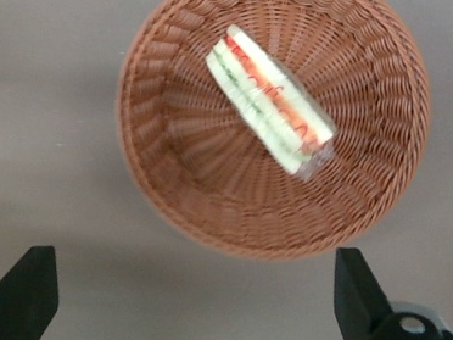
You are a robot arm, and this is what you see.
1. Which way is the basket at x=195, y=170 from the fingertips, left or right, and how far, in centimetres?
2.8 to the left
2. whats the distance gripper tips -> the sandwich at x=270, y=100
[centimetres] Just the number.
24.6
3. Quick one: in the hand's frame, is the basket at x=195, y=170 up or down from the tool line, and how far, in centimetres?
7.6 down
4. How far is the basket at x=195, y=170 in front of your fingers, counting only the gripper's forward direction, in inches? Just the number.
13.1
